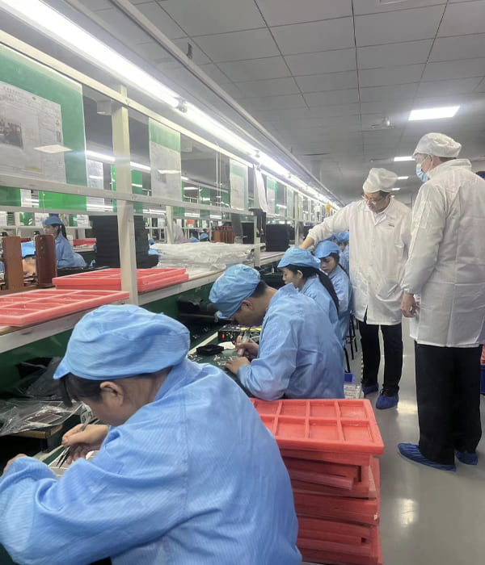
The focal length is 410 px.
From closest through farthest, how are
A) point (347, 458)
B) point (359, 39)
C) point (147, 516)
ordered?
point (147, 516), point (347, 458), point (359, 39)

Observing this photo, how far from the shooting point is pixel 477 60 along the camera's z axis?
419 cm

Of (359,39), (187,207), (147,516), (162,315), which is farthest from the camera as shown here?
(359,39)

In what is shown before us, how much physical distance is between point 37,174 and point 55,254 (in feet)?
3.24

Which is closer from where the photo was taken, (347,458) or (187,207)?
(347,458)

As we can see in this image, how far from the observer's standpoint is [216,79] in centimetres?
463

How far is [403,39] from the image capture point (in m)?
3.67

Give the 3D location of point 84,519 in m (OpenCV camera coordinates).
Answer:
(-0.28, 0.42, 0.72)

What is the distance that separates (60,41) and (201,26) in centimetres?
257

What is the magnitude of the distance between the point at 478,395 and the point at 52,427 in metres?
2.33

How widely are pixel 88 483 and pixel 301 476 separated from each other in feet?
2.96

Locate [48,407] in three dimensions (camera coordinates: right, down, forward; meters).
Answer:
(-0.69, 0.44, 1.43)

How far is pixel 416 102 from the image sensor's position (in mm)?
5562

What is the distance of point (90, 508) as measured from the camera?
2.38 feet

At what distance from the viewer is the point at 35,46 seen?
1225 millimetres

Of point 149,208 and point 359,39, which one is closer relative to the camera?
point 359,39

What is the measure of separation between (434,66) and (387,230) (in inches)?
88.1

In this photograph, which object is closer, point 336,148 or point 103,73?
point 103,73

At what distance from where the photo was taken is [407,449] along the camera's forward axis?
2.69 metres

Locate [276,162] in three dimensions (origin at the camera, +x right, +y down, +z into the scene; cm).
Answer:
(32, -115, 391)

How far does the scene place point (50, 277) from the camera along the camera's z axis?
2033 millimetres

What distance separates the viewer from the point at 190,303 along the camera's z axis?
9.66ft

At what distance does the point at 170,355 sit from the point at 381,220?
9.63ft
